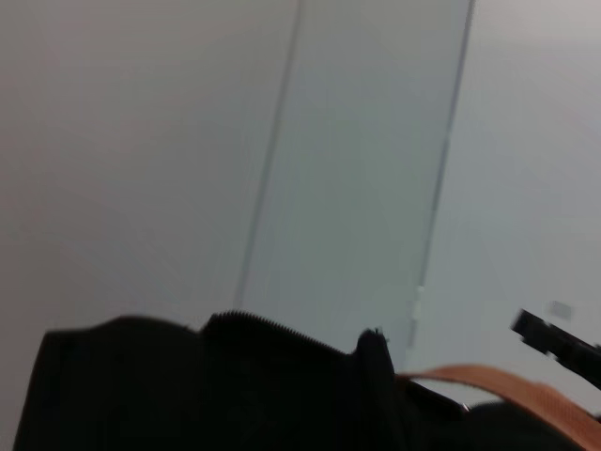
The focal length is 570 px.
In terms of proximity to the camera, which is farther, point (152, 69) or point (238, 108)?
point (238, 108)

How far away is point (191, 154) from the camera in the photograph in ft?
1.675

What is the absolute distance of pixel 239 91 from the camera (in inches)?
21.72

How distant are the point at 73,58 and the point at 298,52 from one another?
0.862 feet

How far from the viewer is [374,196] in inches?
30.38

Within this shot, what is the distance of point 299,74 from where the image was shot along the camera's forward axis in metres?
0.619

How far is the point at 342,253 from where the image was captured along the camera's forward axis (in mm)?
722

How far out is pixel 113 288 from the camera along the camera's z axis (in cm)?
46.2

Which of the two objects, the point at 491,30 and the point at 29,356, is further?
the point at 491,30

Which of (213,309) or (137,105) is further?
(213,309)

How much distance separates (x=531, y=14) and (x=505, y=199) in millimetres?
298

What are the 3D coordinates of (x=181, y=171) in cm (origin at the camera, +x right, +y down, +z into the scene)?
(-9.9, -5.0, 50.5)

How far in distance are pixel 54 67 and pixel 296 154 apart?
0.280 meters

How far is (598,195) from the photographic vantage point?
80.4cm

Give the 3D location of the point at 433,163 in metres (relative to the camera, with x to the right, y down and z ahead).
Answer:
(0.220, -0.103, 0.906)

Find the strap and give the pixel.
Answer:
[508, 389]

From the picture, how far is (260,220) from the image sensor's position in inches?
23.29

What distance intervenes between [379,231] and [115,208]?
0.426 meters
